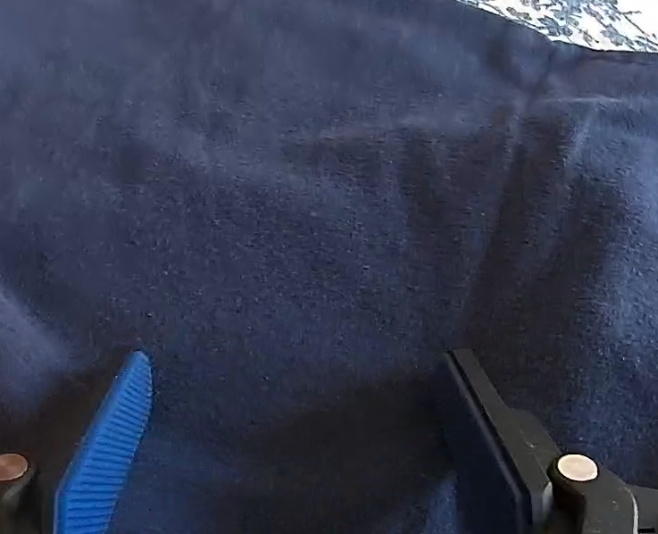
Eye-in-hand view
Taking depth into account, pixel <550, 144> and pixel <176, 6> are 16.4 centimetres apart.
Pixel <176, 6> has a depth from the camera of 21.1 centimetres.
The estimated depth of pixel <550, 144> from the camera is 14.1 centimetres.
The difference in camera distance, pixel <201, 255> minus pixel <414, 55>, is -4.7 centimetres.
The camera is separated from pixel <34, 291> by 13.3 centimetres.
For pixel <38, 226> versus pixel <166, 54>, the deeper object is pixel <166, 54>.
